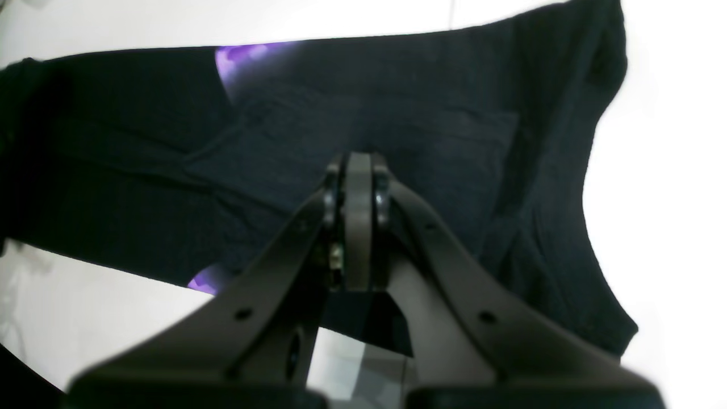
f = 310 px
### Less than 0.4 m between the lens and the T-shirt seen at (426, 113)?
yes

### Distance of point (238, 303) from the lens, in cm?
6.0 cm

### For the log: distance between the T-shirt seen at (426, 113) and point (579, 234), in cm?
11.5 cm

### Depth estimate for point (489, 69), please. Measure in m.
0.196 m

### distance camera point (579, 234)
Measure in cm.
17.6 cm

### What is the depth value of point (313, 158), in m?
0.219 m

